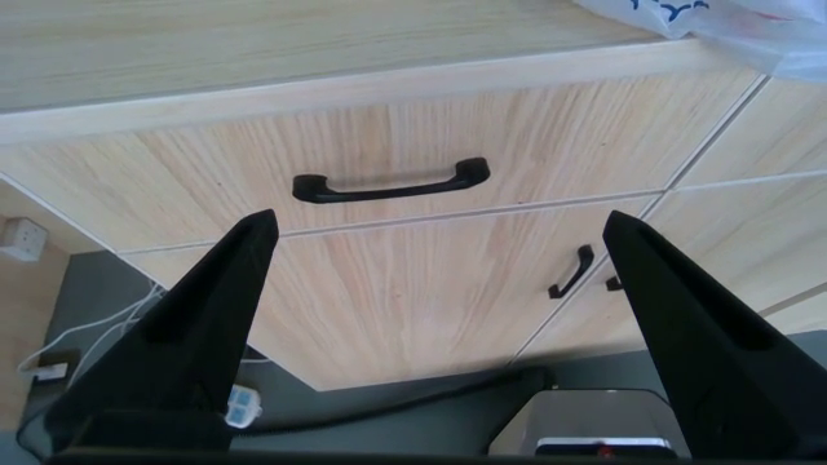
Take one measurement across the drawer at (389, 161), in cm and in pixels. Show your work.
Real span ≈ 42.5 cm
Edges: (46, 202), (717, 123)
Span in pixels = √((717 − 46)² + (202 − 123)²) = 676 px
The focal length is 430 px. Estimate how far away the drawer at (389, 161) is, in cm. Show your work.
Distance from the camera = focal length × real span / span in pixels = 430 × 42.5 / 676 = 27.0 cm
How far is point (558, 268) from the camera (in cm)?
46.6
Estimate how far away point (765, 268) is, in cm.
56.0
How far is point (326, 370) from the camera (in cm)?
75.5
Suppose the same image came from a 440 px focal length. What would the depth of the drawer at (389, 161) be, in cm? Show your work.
Distance from the camera = focal length × real span / span in pixels = 440 × 42.5 / 676 = 27.7 cm
